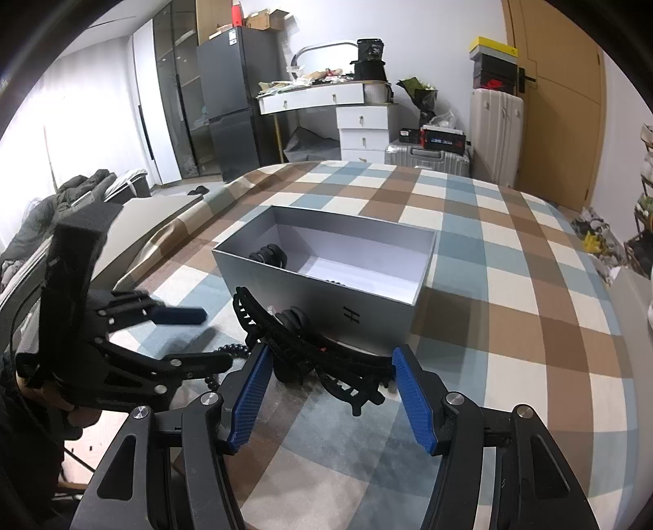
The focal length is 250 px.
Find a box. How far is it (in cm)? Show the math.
Location: (379, 262)
Endpoints: (225, 239), (418, 296)
Span in pixels = sqrt((418 - 225)**2 + (296 - 239)**2) = 201 px
Actual span ~ 19.4 cm
Depth = focal length * actual span / span in pixels = 250 * 19.4 / 201 = 24.1 cm
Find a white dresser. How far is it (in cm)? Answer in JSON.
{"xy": [368, 127], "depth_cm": 134.7}
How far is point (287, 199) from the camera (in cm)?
44.1
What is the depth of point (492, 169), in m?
1.138
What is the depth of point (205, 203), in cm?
39.3
